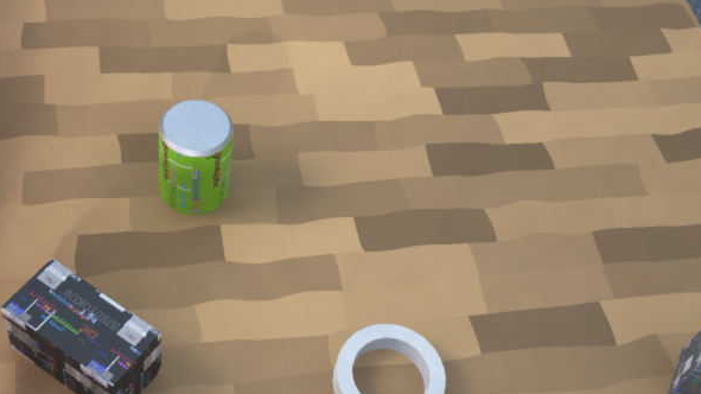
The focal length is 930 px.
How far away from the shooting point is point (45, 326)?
0.81 meters

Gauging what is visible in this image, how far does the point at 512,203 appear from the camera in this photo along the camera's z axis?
107.1 cm

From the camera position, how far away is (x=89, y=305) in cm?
82.3

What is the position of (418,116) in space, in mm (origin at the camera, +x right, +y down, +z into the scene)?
(82, -97, 1125)

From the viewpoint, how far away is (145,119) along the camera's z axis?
1055mm

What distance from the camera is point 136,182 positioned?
1003 millimetres

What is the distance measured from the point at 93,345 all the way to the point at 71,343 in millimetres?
18

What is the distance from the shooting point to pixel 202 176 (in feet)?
3.06

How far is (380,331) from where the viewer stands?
3.013 ft

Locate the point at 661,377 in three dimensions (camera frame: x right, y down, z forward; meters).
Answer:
(0.319, 0.186, 0.969)

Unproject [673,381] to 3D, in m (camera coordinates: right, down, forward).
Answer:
(0.329, 0.188, 0.964)

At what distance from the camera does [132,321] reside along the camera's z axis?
822mm

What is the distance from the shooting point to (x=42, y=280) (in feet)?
2.72
